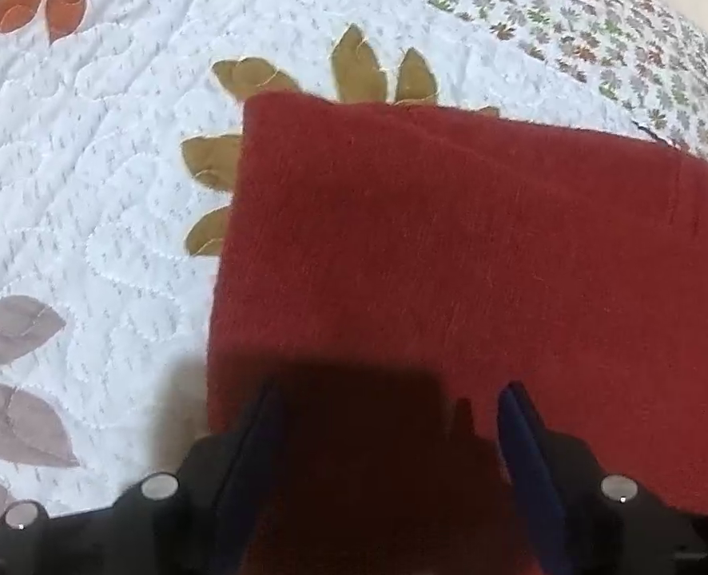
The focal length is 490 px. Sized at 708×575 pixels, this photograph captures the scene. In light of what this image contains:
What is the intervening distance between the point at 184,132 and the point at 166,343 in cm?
7.7

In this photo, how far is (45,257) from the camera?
14.4cm

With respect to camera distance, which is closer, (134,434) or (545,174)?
(134,434)

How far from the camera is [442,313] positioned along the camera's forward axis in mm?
158

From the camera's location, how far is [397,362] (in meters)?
0.152

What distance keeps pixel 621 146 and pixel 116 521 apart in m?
0.231

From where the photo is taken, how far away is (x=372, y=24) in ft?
0.642

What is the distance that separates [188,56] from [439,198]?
11.5 centimetres

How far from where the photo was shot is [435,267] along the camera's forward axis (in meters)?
0.160

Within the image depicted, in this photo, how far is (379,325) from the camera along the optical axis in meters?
0.153

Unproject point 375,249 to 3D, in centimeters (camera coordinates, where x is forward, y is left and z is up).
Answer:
(15.7, -0.7, 1.2)

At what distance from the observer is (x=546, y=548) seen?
7.9cm

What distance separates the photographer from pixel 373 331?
0.152 meters

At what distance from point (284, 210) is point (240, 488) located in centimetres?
9.2

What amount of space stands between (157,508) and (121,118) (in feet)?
0.473

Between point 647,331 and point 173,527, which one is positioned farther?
point 647,331

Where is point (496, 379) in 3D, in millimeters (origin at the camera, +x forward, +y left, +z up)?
(158, -48, -31)

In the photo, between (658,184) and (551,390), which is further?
(658,184)

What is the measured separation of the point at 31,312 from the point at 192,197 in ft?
0.227

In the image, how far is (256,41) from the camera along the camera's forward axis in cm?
18.2

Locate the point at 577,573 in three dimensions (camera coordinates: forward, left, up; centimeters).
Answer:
(6.4, -3.5, -4.7)

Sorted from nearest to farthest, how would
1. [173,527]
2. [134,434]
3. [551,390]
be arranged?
[173,527] < [134,434] < [551,390]

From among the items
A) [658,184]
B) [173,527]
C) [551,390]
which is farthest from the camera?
[658,184]
